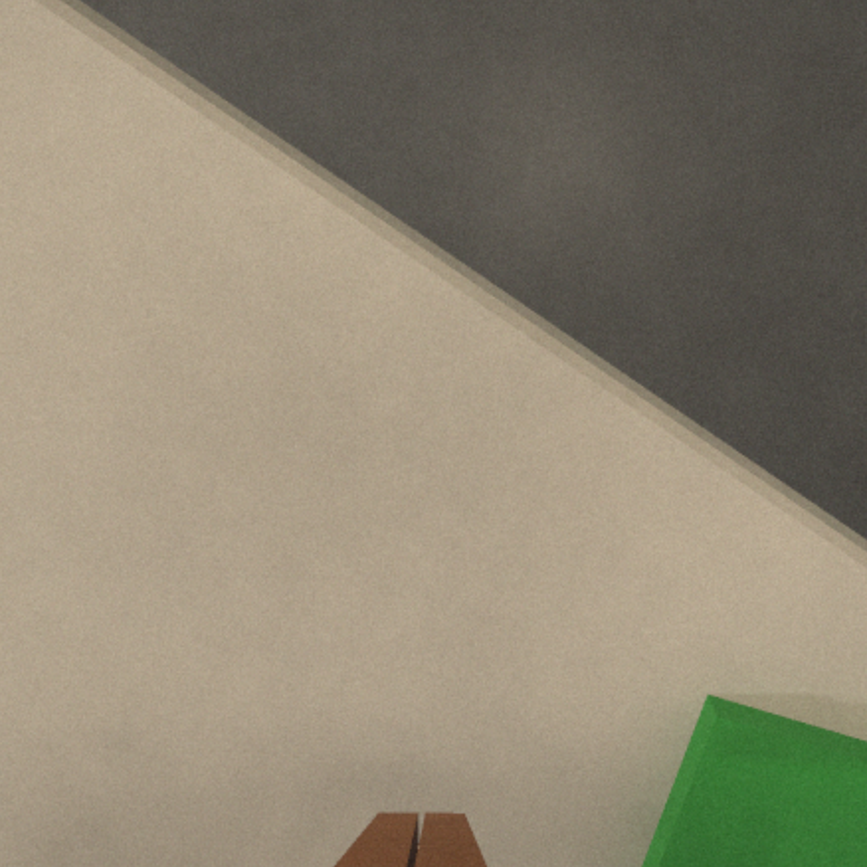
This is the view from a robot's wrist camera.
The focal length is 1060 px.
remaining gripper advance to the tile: 1 inch
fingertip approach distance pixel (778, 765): 1 inch
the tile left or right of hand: right
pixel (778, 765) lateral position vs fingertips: 2 inches to the right
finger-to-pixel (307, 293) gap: 3 inches
